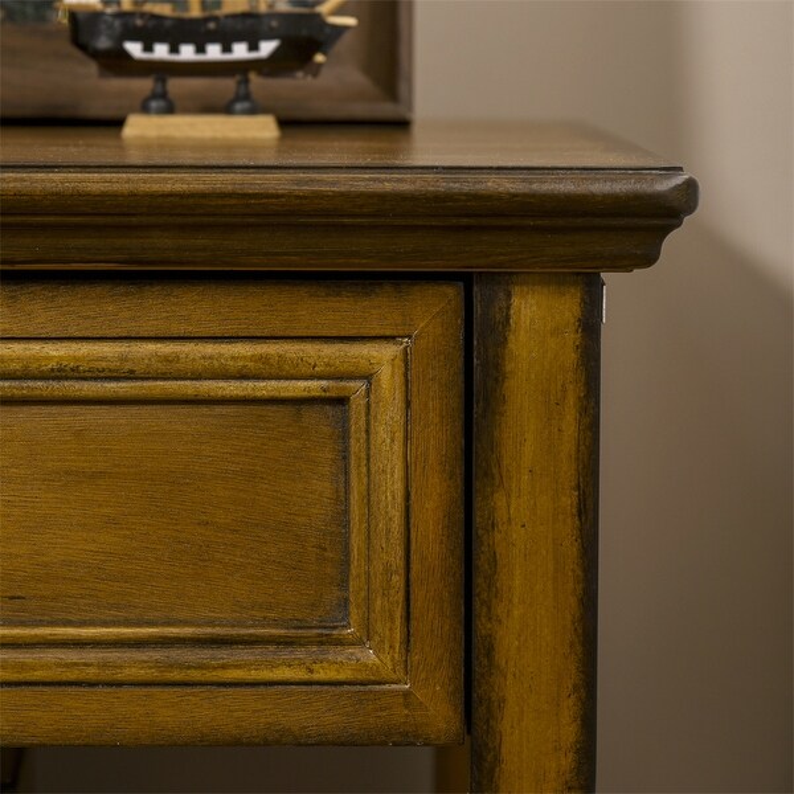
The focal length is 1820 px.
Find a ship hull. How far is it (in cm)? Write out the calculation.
Pixel: (204, 43)
Edges: (72, 40), (334, 43)
Size in pixels = sqrt((334 - 72)^2 + (43 - 40)^2) = 262 px
Physical size ≈ 9.5 cm
Distance from the camera = focal length * physical size / size in pixels = 1820 * 9.5 / 262 = 66.0 cm
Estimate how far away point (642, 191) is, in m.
0.455
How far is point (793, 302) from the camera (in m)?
0.797
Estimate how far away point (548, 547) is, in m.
0.484
